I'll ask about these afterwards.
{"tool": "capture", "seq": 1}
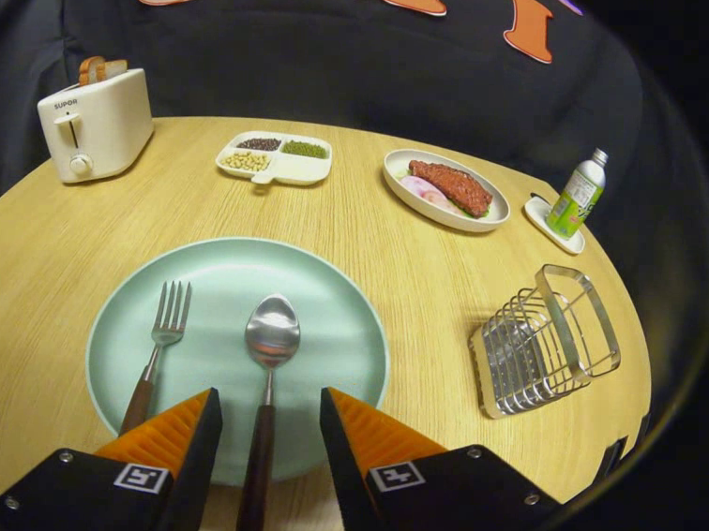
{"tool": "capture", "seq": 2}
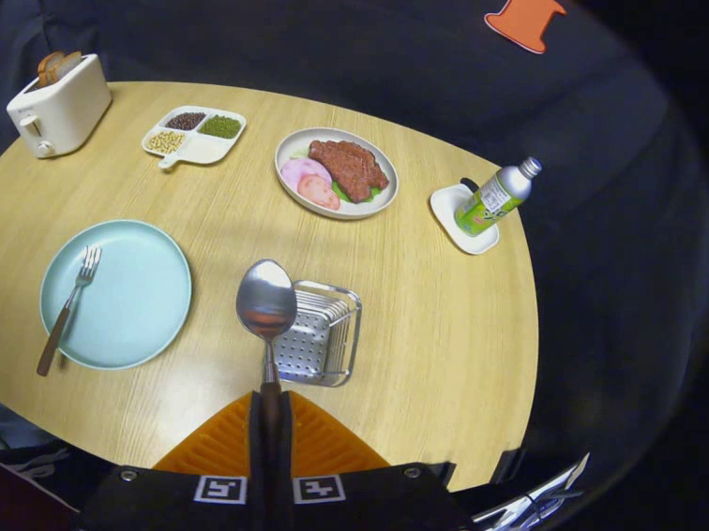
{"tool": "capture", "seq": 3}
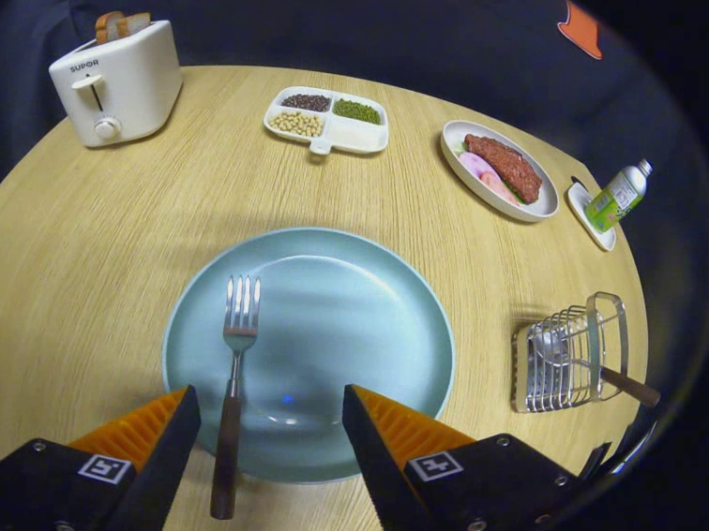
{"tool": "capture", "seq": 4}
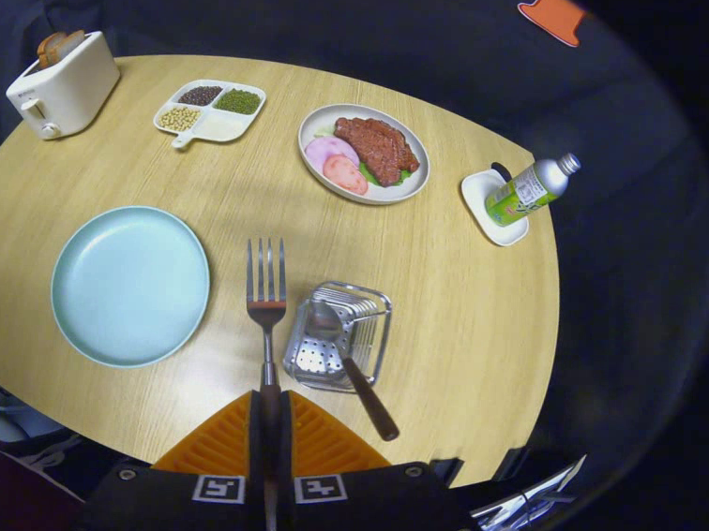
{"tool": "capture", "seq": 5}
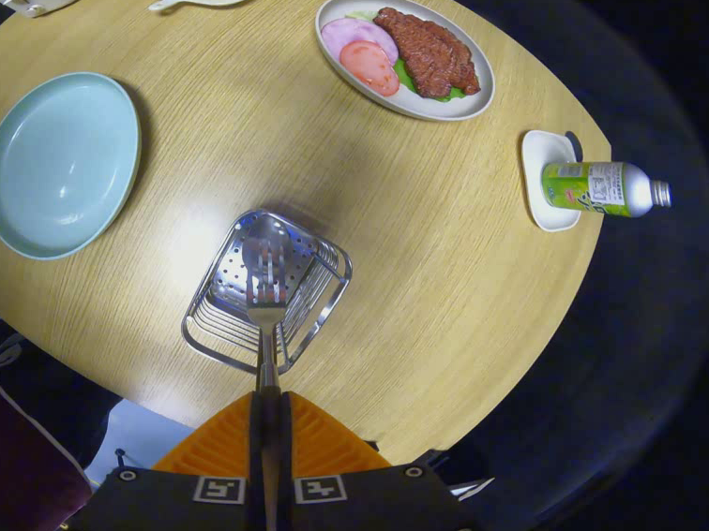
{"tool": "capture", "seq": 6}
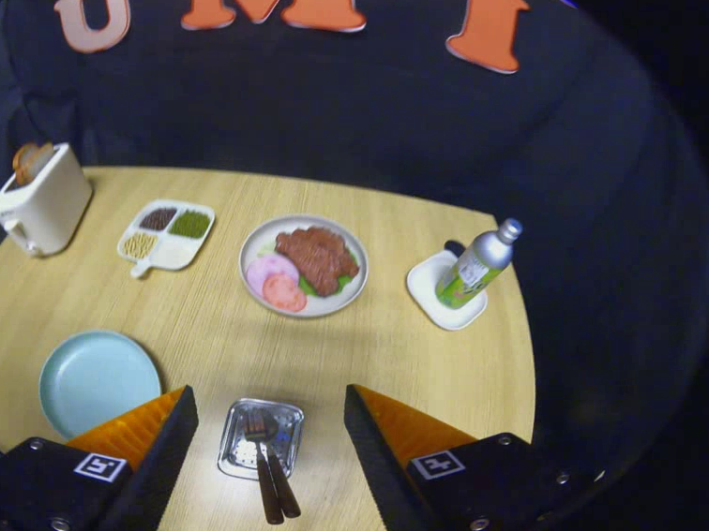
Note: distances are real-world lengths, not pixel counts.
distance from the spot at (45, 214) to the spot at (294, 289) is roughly 0.452 meters
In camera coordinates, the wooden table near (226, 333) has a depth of 0.377 meters.
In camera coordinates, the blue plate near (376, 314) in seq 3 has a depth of 0.235 meters.
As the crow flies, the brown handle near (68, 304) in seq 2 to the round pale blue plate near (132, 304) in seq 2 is 0.083 meters.
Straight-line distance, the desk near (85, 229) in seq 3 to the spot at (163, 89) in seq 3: 0.225 meters.
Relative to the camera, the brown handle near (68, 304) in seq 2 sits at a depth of 0.233 meters.
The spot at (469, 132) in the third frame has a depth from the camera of 0.412 meters.
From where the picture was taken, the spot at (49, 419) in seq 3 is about 0.115 meters away.
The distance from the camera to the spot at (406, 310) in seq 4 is 0.374 meters.
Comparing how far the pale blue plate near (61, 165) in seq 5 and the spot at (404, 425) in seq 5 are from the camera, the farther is the spot at (404, 425) in seq 5.
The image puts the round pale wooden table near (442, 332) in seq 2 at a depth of 0.405 meters.
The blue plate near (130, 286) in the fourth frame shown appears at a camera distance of 0.275 meters.
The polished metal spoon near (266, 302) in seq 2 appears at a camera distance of 0.180 meters.
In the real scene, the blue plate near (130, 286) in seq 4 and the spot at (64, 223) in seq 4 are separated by 0.162 meters, point to point.
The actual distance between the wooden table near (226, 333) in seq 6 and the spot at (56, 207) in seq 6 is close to 0.409 meters.
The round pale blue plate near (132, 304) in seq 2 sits 0.280 meters from the camera.
